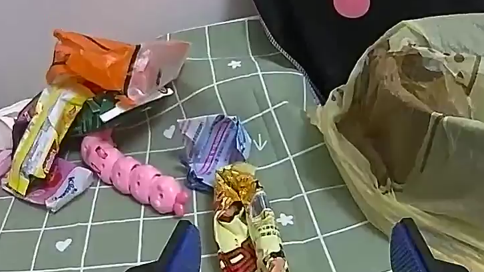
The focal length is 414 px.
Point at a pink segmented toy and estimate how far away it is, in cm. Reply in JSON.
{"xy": [135, 176], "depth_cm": 33.7}
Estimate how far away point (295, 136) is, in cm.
38.7
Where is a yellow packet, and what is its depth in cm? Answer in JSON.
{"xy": [45, 139], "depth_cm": 33.5}
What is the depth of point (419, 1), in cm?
39.2
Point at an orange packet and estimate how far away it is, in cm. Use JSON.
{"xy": [95, 63], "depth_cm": 32.1}
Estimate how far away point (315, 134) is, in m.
0.382
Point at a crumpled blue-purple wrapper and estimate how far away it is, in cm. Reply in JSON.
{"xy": [215, 149], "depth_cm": 36.2}
